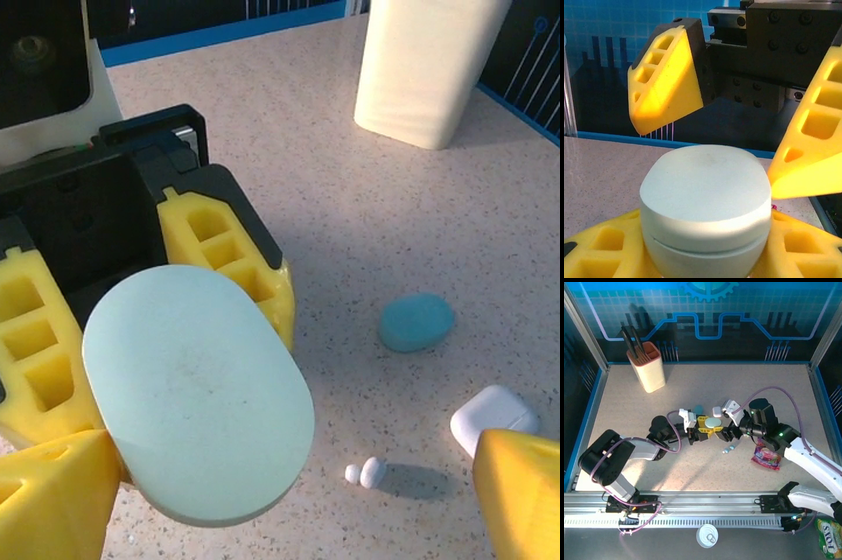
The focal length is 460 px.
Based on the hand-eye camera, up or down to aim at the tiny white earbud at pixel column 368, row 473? down
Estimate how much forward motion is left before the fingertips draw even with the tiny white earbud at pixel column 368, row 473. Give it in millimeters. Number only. 145
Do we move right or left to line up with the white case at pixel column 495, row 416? right
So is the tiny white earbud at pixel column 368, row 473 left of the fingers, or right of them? right
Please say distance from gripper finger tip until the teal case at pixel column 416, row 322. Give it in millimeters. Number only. 282
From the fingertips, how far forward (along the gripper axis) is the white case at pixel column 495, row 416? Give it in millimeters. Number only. 177
